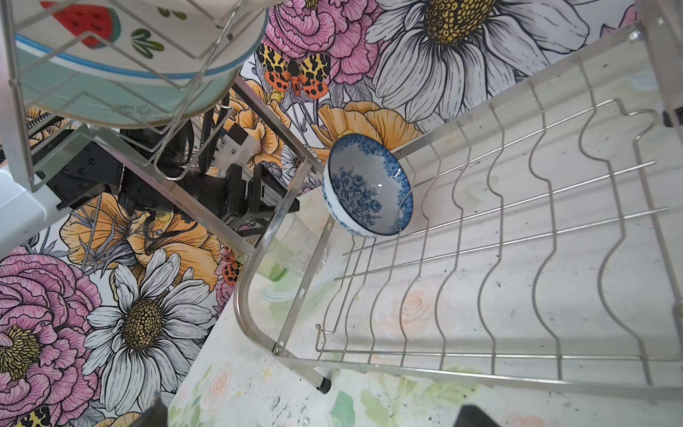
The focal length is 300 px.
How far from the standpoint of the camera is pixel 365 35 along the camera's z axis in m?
0.51

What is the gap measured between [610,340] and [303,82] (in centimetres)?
57.1

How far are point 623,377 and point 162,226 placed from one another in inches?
31.70

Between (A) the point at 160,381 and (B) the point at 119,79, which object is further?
(A) the point at 160,381

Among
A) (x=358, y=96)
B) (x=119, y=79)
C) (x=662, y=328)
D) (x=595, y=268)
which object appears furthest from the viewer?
(x=358, y=96)

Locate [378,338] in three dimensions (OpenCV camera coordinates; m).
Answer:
(0.039, 0.131, 0.331)

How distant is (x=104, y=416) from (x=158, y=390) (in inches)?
4.22

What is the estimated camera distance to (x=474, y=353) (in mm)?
251

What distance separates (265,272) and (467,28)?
505 mm

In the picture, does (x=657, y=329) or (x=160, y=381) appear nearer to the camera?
(x=657, y=329)

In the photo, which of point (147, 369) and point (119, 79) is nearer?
point (119, 79)

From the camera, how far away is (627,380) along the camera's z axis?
19.0cm

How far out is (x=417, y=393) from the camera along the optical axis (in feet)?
0.86

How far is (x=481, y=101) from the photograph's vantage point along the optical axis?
20.67 inches

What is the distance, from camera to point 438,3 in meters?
0.46

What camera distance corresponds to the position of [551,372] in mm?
215

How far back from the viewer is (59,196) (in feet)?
0.92

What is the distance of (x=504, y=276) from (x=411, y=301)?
0.09 m

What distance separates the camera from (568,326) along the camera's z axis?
0.23 metres

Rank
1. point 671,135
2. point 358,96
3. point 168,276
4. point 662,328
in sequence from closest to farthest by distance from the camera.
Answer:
1. point 662,328
2. point 671,135
3. point 358,96
4. point 168,276

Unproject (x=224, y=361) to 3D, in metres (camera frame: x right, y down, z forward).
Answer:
(-0.224, 0.264, 0.534)

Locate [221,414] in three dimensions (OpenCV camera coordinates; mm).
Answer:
(-189, 296, 432)

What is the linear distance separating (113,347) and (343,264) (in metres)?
0.55
